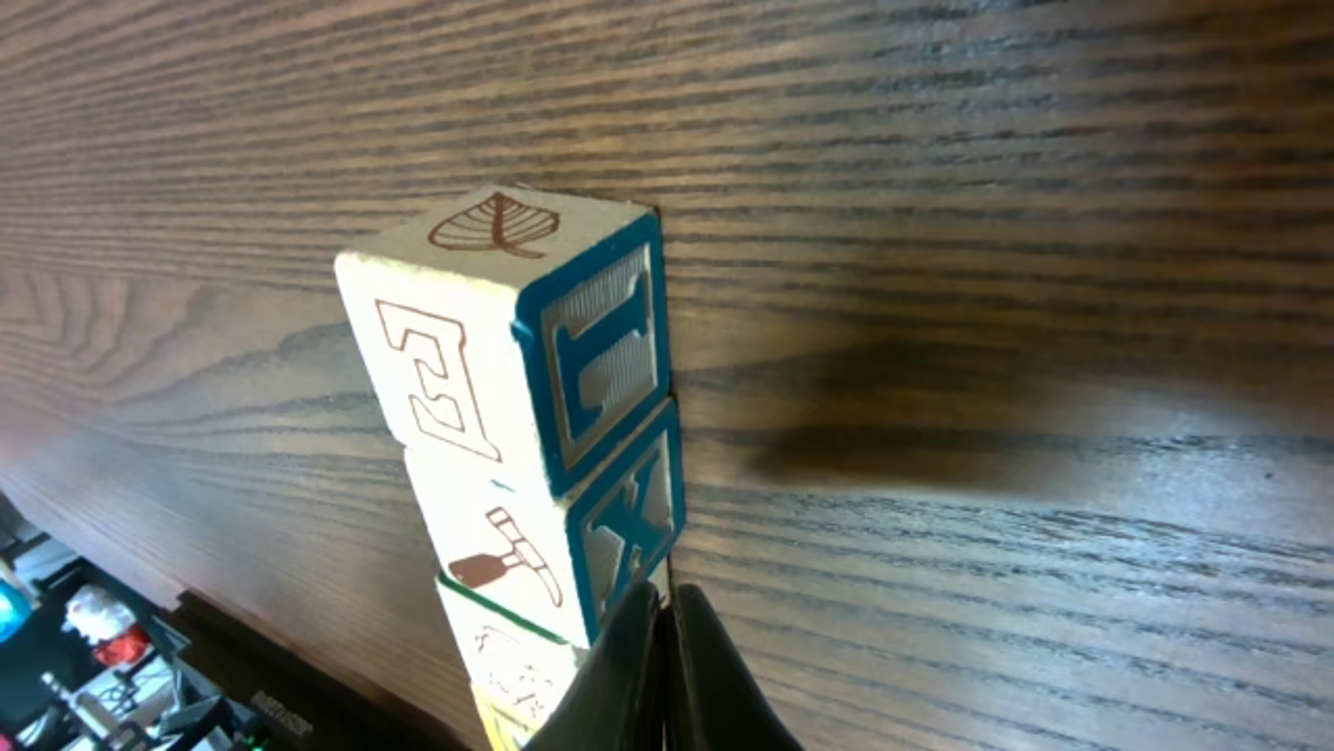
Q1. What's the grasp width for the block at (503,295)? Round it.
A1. 0.04 m.

